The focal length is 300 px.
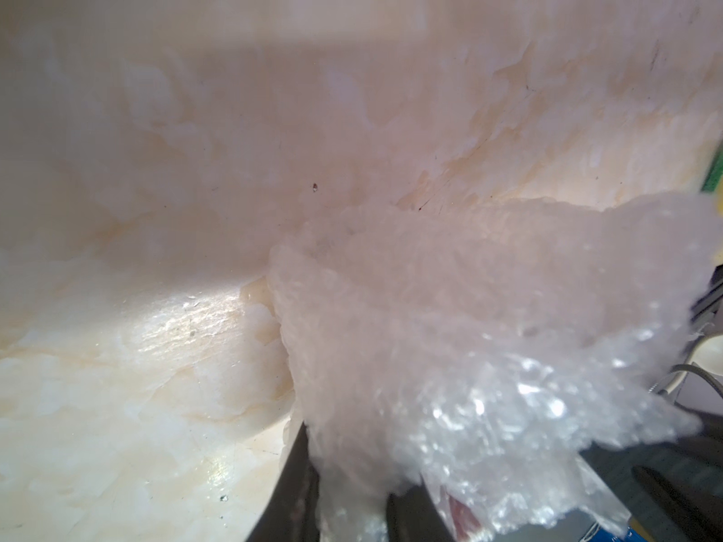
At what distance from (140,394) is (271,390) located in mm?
54

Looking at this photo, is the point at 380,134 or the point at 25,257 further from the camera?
the point at 380,134

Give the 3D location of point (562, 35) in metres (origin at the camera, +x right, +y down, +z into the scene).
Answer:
(0.101, -0.112, 0.156)

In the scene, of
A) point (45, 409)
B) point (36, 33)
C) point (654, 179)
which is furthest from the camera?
point (654, 179)

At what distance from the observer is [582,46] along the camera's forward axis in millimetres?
166

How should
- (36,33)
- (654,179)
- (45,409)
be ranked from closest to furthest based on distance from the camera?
(36,33) → (45,409) → (654,179)

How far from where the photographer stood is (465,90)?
139mm

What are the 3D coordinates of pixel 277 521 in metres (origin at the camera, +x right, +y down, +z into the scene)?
(-0.016, 0.045, 0.058)

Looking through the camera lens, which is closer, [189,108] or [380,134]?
[189,108]

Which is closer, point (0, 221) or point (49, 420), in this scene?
point (0, 221)

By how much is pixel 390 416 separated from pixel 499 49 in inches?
6.09

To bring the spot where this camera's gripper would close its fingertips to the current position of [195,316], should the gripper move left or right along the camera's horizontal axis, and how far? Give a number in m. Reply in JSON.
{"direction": "left", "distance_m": 0.060}

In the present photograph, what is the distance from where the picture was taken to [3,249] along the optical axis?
0.08 m

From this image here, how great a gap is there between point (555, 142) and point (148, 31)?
202mm

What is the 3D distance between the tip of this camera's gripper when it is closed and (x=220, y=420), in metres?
0.07

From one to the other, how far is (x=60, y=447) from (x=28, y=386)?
0.03 meters

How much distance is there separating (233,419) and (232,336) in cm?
4.4

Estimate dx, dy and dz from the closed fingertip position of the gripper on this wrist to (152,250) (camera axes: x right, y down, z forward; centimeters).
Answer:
(-6.6, -5.4, 0.3)

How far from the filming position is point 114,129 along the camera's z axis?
0.08 meters

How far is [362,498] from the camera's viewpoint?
0.221 ft

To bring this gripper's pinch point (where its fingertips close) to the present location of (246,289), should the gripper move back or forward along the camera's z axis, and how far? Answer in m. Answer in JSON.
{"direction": "forward", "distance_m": 0.025}

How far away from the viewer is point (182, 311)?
0.368ft

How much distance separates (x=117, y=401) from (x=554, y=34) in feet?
0.82

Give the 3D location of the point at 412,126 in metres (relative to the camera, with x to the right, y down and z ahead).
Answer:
(0.022, -0.059, 0.132)

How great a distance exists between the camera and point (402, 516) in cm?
5.9

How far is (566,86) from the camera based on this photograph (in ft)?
0.56

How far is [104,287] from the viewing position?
97 mm
